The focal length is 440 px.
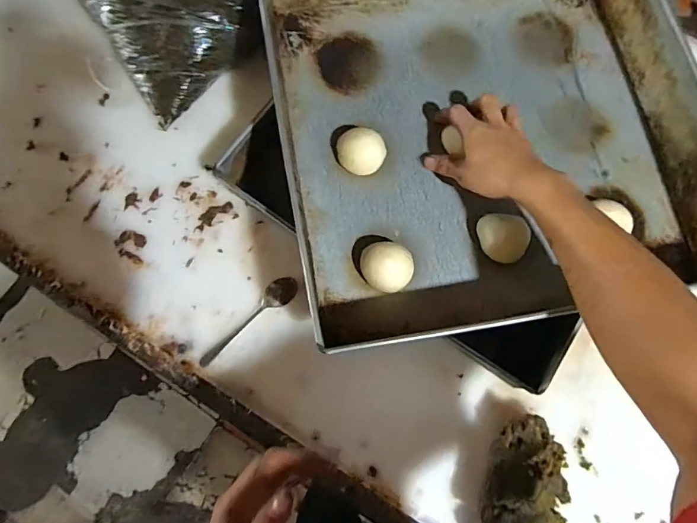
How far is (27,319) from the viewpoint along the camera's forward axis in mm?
1377

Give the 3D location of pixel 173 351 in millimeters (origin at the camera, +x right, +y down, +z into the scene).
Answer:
(-192, 98, 480)

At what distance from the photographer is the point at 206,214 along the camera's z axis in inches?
20.46

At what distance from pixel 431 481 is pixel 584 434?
0.176 metres

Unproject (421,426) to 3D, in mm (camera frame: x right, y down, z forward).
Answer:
(78, 177, 471)

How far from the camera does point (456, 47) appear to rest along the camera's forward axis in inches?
20.25

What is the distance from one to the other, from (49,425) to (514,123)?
1.582 m

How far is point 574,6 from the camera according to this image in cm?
52.8

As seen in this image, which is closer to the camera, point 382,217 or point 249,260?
point 382,217

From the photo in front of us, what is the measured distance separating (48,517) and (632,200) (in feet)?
5.128

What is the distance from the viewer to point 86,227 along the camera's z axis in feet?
1.682

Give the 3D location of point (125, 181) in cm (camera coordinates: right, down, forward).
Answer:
(-26.9, -9.7, 52.9)

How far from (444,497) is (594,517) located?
0.509 feet

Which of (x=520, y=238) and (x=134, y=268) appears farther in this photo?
(x=134, y=268)

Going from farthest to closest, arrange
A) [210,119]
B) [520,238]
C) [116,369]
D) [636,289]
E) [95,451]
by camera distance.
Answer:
[116,369] → [95,451] → [210,119] → [520,238] → [636,289]

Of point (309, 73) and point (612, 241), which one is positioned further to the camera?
point (309, 73)

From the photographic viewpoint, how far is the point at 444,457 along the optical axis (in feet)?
1.522

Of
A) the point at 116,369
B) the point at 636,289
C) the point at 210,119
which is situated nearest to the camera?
the point at 636,289

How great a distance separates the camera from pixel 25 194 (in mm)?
524

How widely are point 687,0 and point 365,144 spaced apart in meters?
1.906

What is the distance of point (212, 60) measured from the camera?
0.531 meters

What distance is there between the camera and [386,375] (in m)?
0.478

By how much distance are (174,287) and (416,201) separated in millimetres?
286
